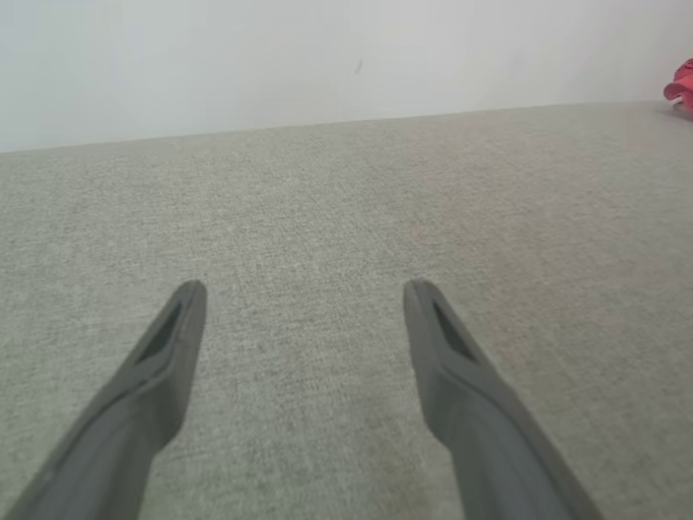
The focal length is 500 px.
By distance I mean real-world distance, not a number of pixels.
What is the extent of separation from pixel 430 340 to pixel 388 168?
0.177 metres

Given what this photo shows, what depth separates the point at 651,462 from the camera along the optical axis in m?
0.126

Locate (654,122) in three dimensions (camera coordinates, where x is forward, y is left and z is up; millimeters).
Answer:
(353, -205, 92)

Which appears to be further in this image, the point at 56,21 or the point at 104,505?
the point at 56,21

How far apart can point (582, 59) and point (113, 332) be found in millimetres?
601

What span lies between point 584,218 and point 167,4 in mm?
366

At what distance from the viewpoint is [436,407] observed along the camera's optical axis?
8.6 centimetres

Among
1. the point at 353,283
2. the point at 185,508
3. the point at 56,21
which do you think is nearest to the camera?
the point at 185,508

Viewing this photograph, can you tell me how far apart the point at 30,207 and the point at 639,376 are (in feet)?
0.767

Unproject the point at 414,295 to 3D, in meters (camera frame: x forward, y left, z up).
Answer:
(0.104, -0.014, -0.007)

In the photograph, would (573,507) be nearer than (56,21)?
Yes

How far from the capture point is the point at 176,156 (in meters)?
0.257

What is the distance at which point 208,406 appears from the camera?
0.408ft

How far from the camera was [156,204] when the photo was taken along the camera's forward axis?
20.7 cm

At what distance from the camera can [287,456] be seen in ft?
0.380

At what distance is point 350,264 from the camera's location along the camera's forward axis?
0.586 feet

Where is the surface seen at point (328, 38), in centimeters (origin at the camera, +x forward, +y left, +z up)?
(46.9, 1.8, 20.6)

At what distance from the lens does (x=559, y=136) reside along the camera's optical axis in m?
0.314

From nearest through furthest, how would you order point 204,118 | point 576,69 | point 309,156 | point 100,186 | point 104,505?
point 104,505, point 100,186, point 309,156, point 204,118, point 576,69

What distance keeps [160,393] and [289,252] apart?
0.107m

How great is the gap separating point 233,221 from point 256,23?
0.311 metres

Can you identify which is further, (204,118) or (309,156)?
(204,118)

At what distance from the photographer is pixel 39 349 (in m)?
0.134
